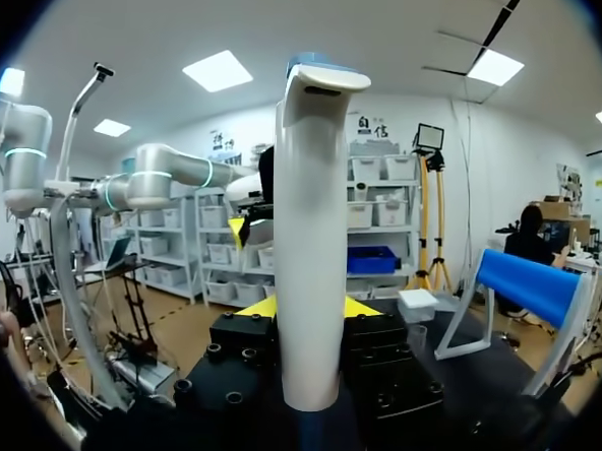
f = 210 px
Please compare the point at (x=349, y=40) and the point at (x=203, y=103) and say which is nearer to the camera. the point at (x=349, y=40)
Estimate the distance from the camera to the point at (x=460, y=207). 2.07 metres
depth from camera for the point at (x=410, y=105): 2.13 metres
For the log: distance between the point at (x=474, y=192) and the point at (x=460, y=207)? 0.32 metres
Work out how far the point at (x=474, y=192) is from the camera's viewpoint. 2.02 metres
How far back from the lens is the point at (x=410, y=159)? 1.71 metres
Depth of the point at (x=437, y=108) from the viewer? 2.04 metres
